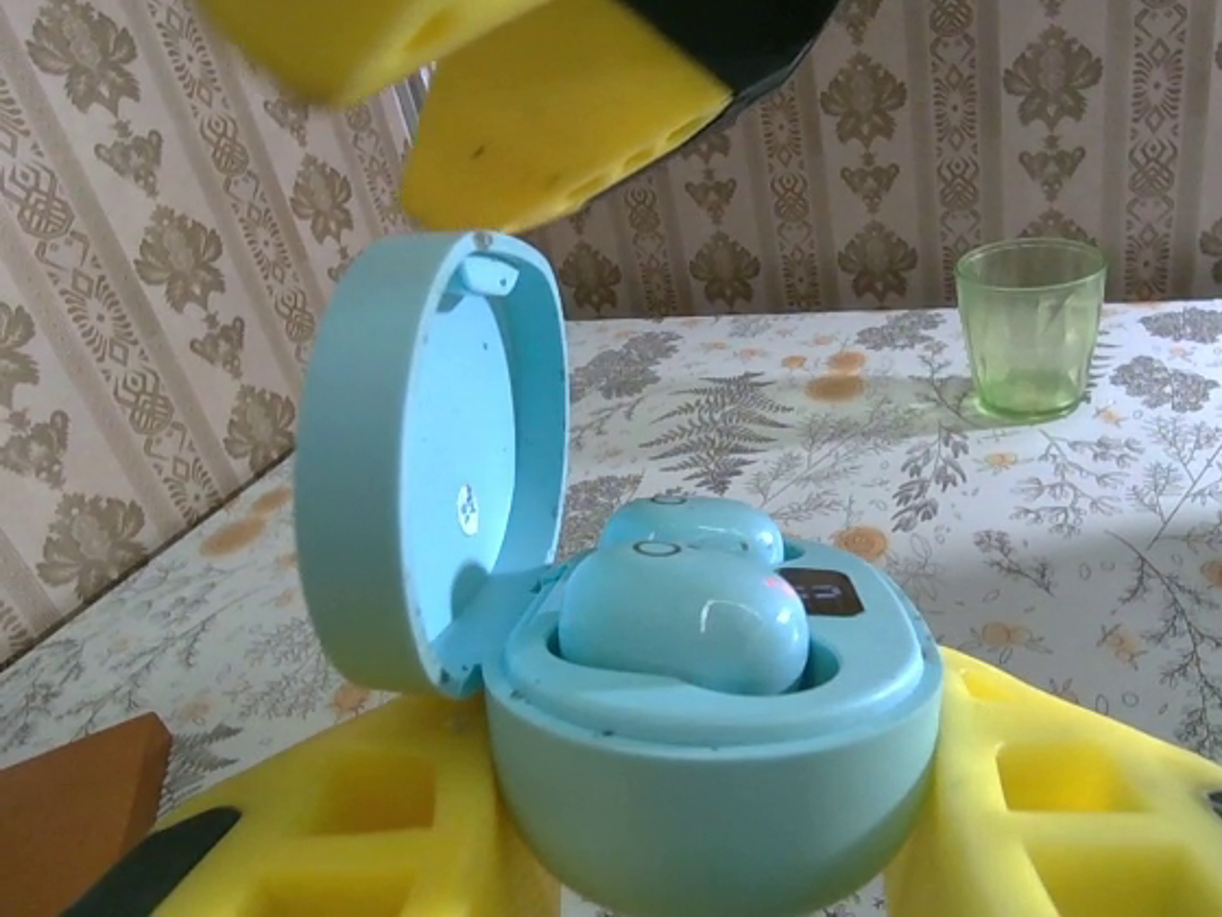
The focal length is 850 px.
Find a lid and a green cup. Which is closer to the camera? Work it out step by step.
Lid: pixel (428, 507), depth ≈ 7.8 cm
Green cup: pixel (1031, 293), depth ≈ 46.2 cm
Compare the depths: 7.8 < 46.2
Closer to the camera: lid
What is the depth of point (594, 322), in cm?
78.8
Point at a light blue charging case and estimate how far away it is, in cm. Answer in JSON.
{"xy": [677, 798], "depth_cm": 5.7}
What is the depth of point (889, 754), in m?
0.061
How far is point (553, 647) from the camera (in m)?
0.072
